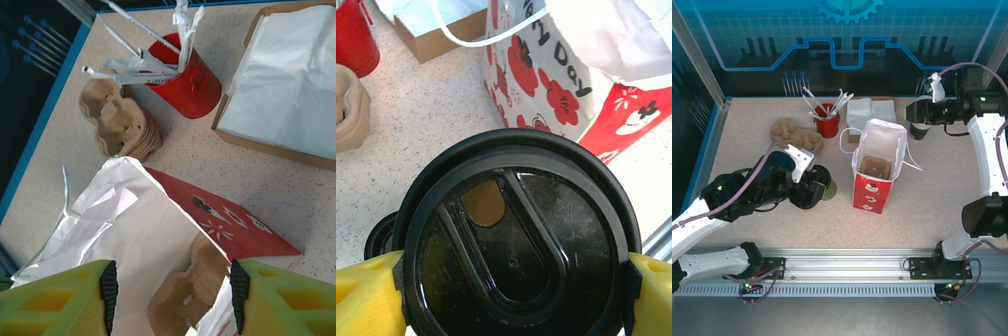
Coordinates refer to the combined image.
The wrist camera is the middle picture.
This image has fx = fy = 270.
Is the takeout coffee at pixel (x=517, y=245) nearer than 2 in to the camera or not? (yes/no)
no

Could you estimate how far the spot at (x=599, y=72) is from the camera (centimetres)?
16.1 cm

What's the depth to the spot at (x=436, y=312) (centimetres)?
8.5 cm

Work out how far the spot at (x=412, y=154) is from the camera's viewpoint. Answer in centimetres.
40.4 cm

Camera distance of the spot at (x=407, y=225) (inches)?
3.6 in

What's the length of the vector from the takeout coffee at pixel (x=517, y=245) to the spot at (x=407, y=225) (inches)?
1.5 in

